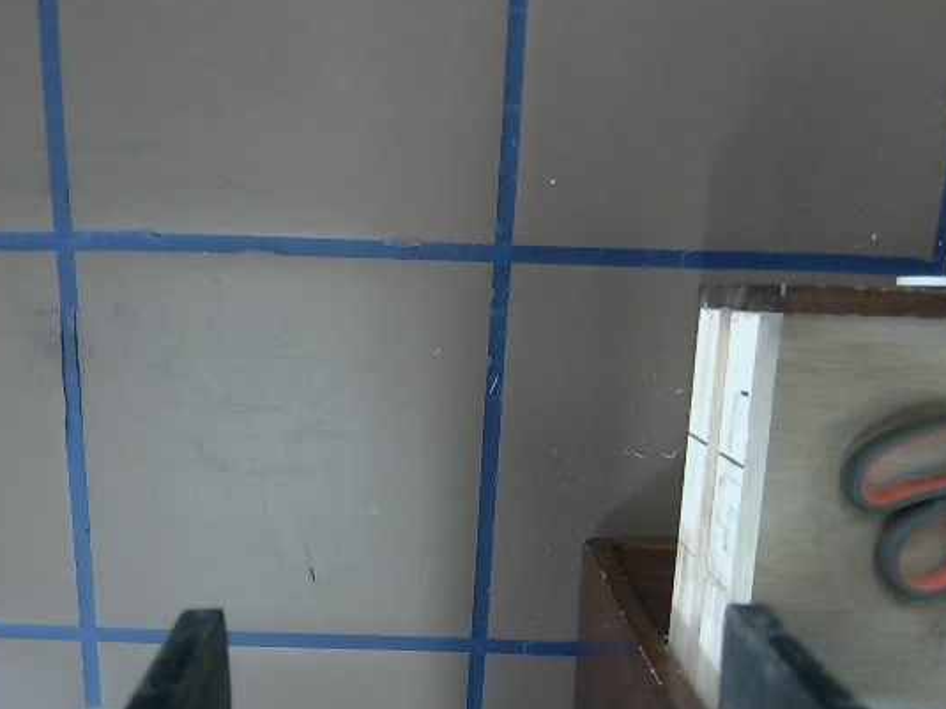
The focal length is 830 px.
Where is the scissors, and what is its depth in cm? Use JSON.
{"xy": [902, 476], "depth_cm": 34.4}
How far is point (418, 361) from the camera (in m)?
0.46
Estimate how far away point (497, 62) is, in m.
0.42
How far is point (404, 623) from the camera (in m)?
0.50
